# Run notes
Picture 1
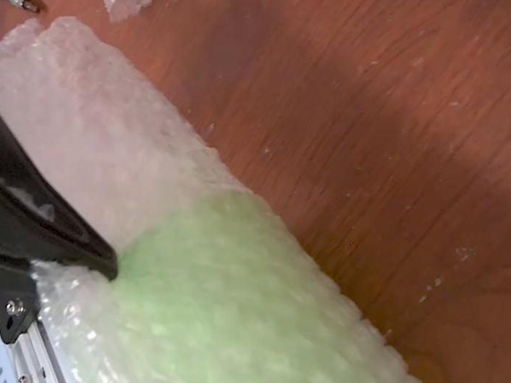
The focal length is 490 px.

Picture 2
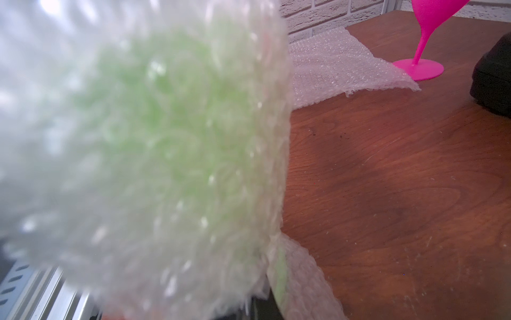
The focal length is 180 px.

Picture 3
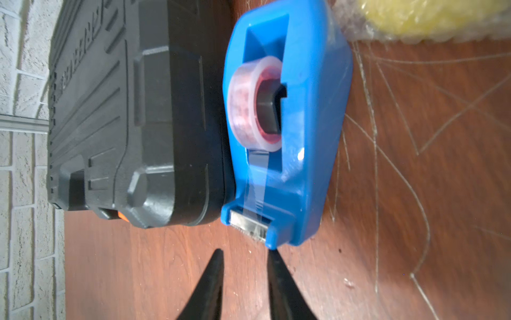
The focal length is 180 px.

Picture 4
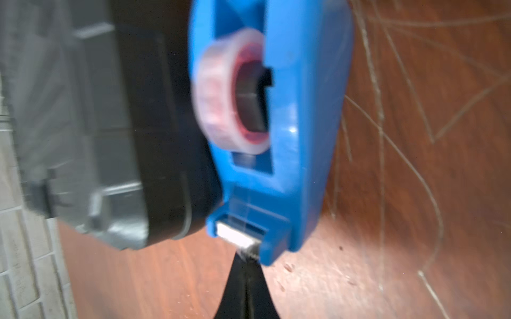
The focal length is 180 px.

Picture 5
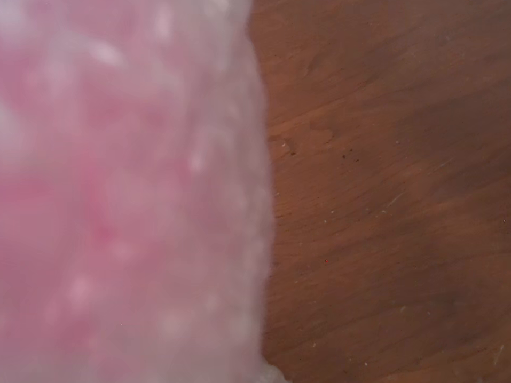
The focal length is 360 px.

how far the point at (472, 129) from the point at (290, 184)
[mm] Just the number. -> 113
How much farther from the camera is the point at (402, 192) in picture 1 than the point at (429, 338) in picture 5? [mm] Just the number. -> 29
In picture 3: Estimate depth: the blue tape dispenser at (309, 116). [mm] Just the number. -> 74
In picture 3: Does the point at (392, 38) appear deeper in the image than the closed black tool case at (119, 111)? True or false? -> false
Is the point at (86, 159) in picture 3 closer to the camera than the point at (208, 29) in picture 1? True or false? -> true
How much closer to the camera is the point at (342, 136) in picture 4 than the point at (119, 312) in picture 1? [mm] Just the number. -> 58
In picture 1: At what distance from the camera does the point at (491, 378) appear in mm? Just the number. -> 176
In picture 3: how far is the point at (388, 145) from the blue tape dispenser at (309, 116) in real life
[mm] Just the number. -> 50
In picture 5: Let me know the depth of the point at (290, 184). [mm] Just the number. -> 233
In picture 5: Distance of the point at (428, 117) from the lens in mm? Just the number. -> 260
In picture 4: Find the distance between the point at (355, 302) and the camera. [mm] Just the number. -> 96
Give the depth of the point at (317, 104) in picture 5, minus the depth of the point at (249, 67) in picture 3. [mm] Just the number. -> 205
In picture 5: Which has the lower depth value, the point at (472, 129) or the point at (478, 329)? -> point at (478, 329)
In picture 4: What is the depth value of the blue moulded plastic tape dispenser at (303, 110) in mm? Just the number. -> 59
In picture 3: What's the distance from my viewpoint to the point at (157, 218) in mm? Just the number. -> 95
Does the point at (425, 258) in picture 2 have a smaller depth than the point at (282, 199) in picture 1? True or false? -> true
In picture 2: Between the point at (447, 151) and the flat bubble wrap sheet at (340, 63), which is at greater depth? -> flat bubble wrap sheet at (340, 63)
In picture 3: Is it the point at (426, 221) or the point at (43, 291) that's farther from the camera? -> point at (43, 291)
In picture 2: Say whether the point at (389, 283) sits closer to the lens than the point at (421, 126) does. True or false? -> true
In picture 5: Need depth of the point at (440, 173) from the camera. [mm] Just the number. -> 227
